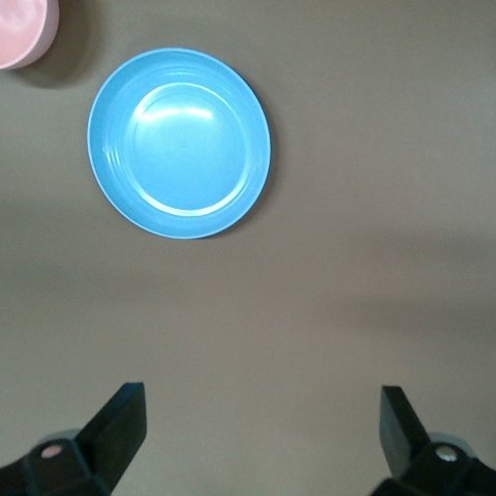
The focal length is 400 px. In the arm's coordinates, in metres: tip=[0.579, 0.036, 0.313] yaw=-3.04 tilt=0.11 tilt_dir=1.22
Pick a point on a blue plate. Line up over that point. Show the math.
Blue plate: at (179, 133)
Going straight down, the gripper lands at: (293, 243)
Error right in the picture: about -0.126 m
Error up in the picture: about 0.125 m
Picture right, in the arm's axes = (cos(yaw), sin(yaw)) = (cos(-3.04), sin(-3.04)) = (-0.995, -0.101)
Picture up, in the arm's axes = (-sin(yaw), cos(yaw)) = (0.101, -0.995)
Move = error right * picture right + error up * picture up = -0.126 * (-0.995, -0.101) + 0.125 * (0.101, -0.995) = (0.138, -0.112) m
Target = tip + move = (0.579, 0.036) + (0.138, -0.112) = (0.717, -0.076) m
Length of the move = sqrt(0.138^2 + (-0.112)^2) = 0.178 m
Lined up before moving (within 0.02 m)? 0.178 >= 0.02, so no
